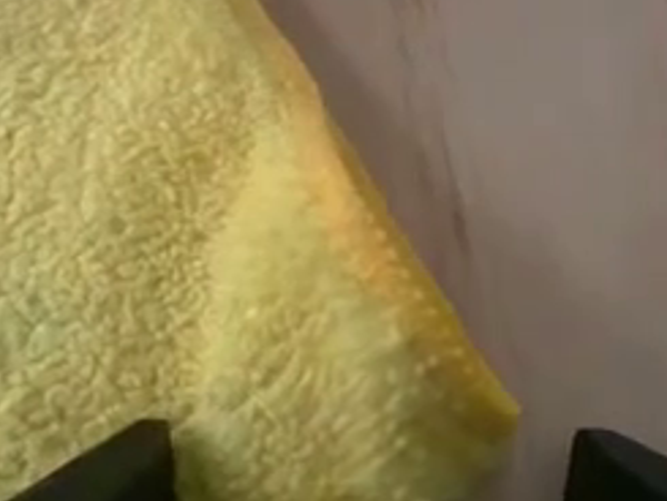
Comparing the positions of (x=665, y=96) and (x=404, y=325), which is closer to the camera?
(x=404, y=325)

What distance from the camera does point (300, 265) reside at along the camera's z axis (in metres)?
0.103

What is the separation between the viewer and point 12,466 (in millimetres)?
99

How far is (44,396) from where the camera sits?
0.102 m

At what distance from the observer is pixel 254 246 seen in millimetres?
107

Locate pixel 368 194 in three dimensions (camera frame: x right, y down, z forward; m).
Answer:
(0.004, -0.007, 0.110)

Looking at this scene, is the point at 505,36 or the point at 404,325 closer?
the point at 404,325

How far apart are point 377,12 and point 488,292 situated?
4.4 cm

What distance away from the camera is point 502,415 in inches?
3.93

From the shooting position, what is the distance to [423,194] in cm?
11.6

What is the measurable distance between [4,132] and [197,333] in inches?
1.52

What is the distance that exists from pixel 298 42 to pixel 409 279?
43 millimetres

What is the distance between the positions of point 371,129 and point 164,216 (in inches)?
1.19

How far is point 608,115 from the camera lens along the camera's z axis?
0.121m

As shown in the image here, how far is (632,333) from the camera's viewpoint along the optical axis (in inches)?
4.29

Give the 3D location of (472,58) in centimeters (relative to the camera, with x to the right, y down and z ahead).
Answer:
(1.9, -2.6, 12.4)

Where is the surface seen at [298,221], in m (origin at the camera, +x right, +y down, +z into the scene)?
(-0.004, -0.003, 0.106)

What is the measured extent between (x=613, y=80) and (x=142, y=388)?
0.247ft

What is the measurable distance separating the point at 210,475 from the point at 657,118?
0.076 m

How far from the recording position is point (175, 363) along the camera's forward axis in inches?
4.10
